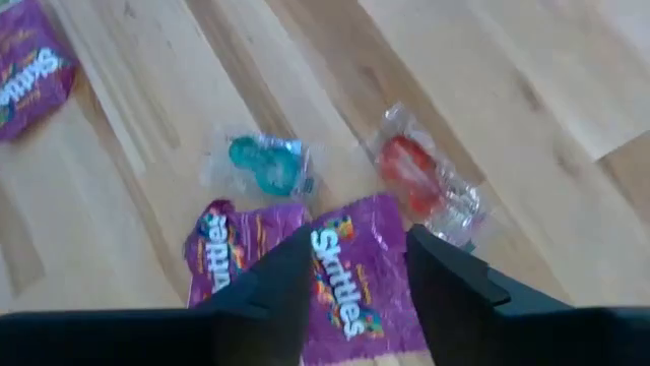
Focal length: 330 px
> In a mirrored, selfie-style preview of this shot, which way from the teal sweet at (266, 162) is the red sweet at (412, 167): right or left?
left
> Which way, right or left, should a helper shove the teal sweet at (266, 162), as seen by the camera, so the gap between it and the gripper shrinks?
right
